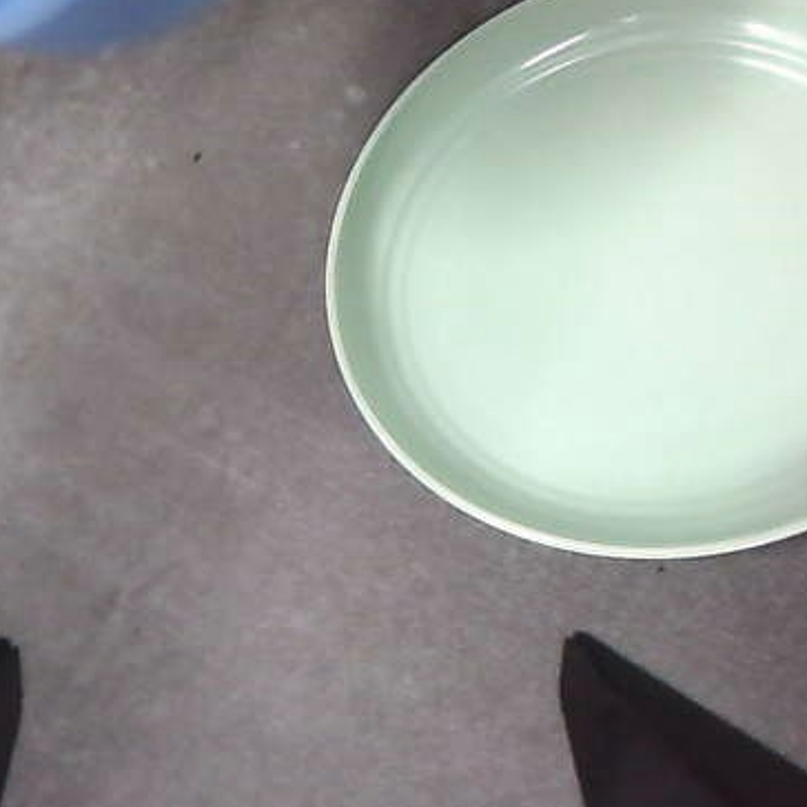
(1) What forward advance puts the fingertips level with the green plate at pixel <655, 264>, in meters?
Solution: Approx. 0.218 meters.
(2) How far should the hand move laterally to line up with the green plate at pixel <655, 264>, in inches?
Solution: Right by 4.6 inches.
